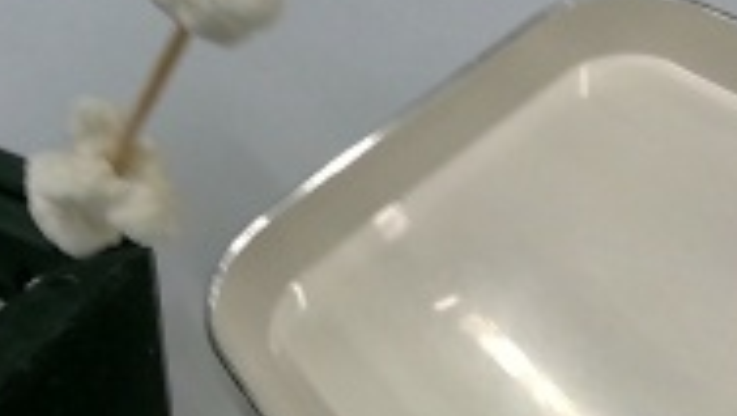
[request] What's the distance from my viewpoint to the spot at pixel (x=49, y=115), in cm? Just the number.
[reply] 32.3
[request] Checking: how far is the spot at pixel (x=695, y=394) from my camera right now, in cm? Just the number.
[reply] 16.4
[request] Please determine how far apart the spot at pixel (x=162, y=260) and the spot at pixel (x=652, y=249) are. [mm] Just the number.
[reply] 138
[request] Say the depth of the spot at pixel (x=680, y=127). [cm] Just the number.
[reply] 21.3
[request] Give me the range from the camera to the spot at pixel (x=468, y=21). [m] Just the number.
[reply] 0.279
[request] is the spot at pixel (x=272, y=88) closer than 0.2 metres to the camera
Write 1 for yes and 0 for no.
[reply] 0
